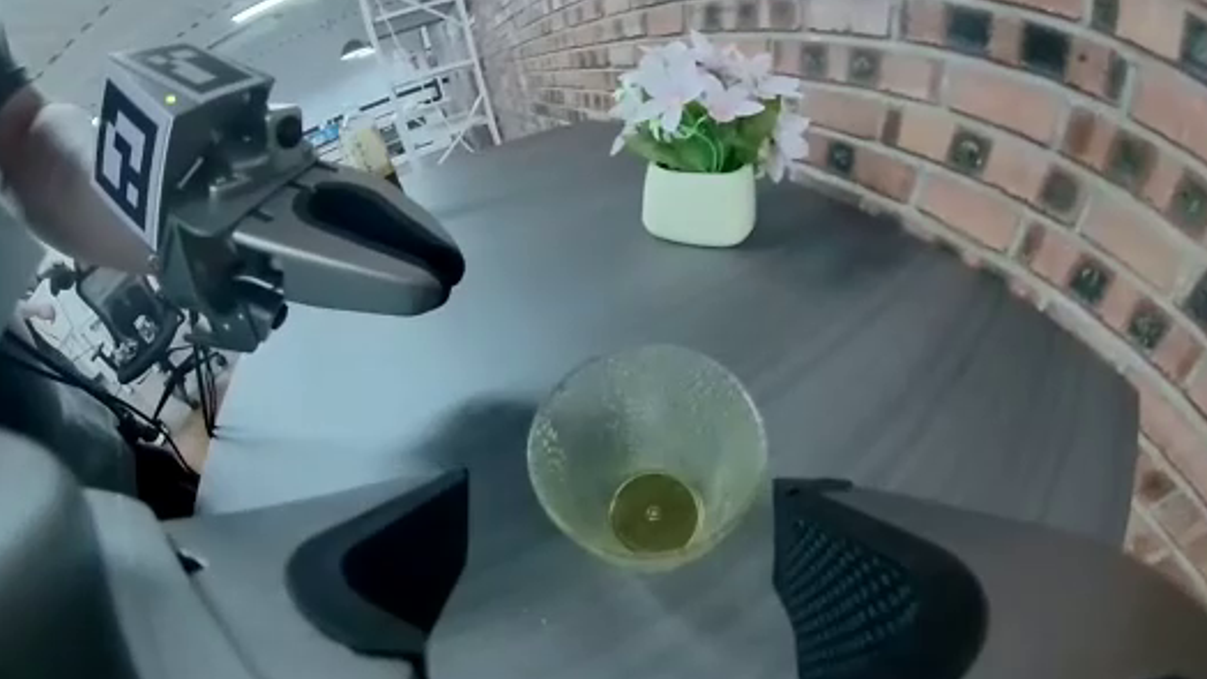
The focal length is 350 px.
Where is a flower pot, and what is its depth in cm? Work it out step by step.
Pixel: (685, 208)
Endpoints: (643, 203), (753, 208)
Size in the image = sqrt((753 - 643)^2 + (208 - 203)^2) = 110 px
Real size: about 11.8 cm
Distance = focal length * real size / size in the image = 350 * 11.8 / 110 = 37.5 cm
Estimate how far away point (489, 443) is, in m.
0.22
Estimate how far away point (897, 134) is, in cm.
31.1
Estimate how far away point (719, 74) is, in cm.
26.7
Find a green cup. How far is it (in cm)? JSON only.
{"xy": [606, 433], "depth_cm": 14.7}
